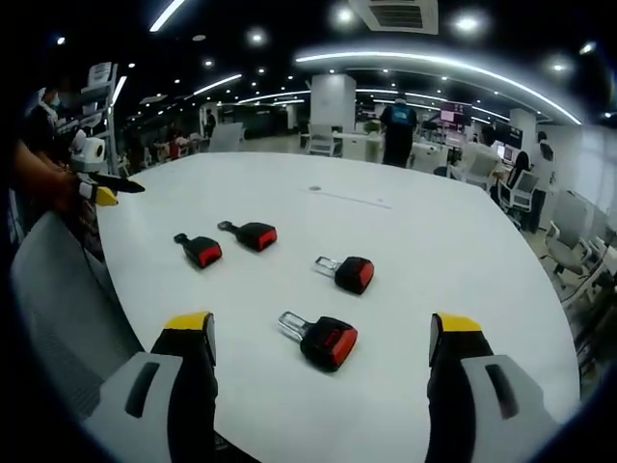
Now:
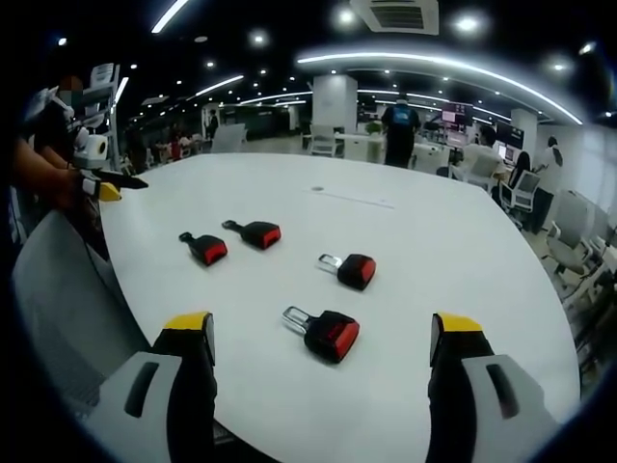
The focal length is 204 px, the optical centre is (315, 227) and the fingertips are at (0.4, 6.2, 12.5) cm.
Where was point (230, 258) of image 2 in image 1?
[225, 260]
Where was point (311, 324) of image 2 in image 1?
[308, 330]
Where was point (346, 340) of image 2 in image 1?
[343, 347]
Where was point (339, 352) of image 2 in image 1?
[336, 360]
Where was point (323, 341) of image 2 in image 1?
[320, 348]
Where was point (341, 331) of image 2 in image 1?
[338, 338]
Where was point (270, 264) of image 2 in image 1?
[266, 267]
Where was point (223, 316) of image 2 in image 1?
[221, 318]
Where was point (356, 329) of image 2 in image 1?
[353, 336]
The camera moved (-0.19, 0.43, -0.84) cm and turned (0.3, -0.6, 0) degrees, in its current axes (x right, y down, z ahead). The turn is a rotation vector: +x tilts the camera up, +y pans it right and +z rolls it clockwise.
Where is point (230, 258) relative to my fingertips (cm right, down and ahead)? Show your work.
In image 1: (225, 260)
Lens distortion: small
Without the rotation = (225, 260) rotated by (-0.3, 0.6, 0) degrees = (227, 261)
Parallax in x = 227 - 230 = -3 px, too small to triangulate
Estimated depth ≈ 33.9 cm
Right of the camera ≈ -15.0 cm
Down from the camera ≈ 5.4 cm
From the fingertips = (right, down, depth) - fingertips = (-15.0, 5.4, 33.9) - (0.4, 6.2, 12.5) = (-15.4, -0.8, 21.4) cm
Between the fingers? no
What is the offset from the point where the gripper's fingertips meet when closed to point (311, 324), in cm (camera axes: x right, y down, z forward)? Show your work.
In image 1: (308, 330)
Lens distortion: small
Without the rotation = (308, 330) rotated by (-0.3, 0.6, 0) degrees = (310, 331)
Parallax in y = 331 - 324 = 7 px, too small to triangulate
Estimated depth ≈ 20.3 cm
Right of the camera ≈ -0.4 cm
Down from the camera ≈ 10.5 cm
From the fingertips = (right, down, depth) - fingertips = (-0.4, 10.5, 20.3) - (0.4, 6.2, 12.5) = (-0.8, 4.3, 7.8) cm
Between the fingers? no
